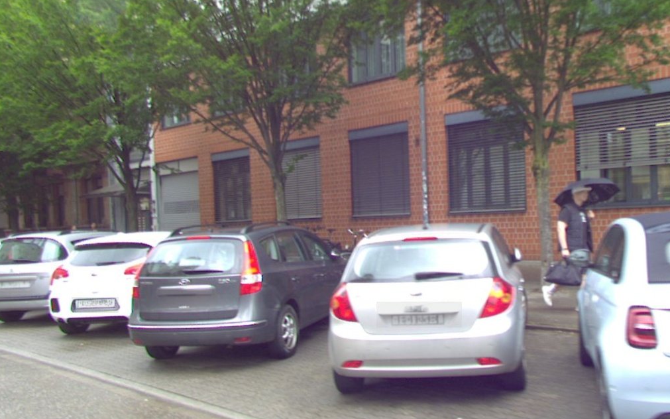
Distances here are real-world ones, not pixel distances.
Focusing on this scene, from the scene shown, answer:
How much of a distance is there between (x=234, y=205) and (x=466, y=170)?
12.0 metres

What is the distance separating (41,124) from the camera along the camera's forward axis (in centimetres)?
1997

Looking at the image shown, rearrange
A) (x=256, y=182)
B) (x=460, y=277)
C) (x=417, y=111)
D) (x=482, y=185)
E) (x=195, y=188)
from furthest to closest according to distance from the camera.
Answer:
1. (x=195, y=188)
2. (x=256, y=182)
3. (x=417, y=111)
4. (x=482, y=185)
5. (x=460, y=277)

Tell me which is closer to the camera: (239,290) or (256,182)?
(239,290)

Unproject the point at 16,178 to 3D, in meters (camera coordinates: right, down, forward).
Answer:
(-12.53, -1.20, 28.36)

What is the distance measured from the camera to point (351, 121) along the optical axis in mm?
19355

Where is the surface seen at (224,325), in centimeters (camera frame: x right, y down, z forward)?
(-113, 118, 707)

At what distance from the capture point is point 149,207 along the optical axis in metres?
27.9

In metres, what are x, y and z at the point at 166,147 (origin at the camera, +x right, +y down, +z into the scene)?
(-6.50, -2.35, 27.24)

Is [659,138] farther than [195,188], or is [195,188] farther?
[195,188]

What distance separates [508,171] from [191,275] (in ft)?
31.2

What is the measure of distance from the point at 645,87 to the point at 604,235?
661 cm

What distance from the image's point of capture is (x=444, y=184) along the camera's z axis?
16.8 meters

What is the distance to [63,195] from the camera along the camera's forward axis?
33.9 metres

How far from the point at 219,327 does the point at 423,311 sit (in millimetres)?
2483

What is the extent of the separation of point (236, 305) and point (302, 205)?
14.1 meters

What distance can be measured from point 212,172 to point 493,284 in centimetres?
2054

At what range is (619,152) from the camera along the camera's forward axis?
13.3 m

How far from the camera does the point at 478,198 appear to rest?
1641cm

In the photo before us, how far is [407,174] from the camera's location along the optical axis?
17.9 metres

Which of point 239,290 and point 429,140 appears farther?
point 429,140

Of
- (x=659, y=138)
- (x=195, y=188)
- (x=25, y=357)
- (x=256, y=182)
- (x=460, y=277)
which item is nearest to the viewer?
(x=460, y=277)

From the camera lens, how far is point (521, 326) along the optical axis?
216 inches
